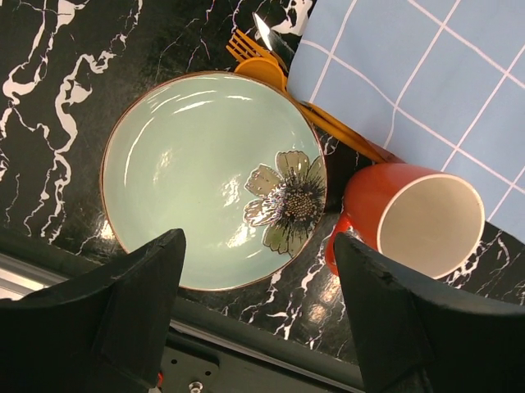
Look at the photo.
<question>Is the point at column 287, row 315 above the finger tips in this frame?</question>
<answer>No.</answer>
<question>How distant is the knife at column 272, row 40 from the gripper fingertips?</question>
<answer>The knife at column 272, row 40 sits 20.2 cm from the gripper's fingertips.</answer>
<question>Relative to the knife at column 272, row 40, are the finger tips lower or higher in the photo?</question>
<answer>In the photo, the finger tips appear lower than the knife at column 272, row 40.</answer>
